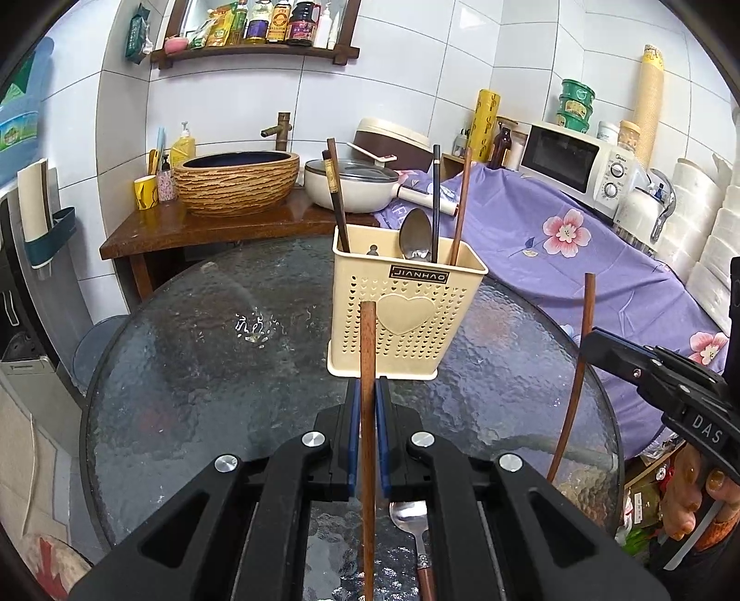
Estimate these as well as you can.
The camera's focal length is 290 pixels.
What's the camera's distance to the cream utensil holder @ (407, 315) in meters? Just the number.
0.269

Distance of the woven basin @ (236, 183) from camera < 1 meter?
yes

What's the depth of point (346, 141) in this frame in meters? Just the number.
1.001

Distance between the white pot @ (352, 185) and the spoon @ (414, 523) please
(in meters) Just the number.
0.719

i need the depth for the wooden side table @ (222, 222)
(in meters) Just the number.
0.635

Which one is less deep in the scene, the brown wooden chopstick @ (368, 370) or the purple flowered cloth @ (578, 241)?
brown wooden chopstick

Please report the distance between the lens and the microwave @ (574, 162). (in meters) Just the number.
0.677

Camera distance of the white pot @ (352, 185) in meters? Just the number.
0.690

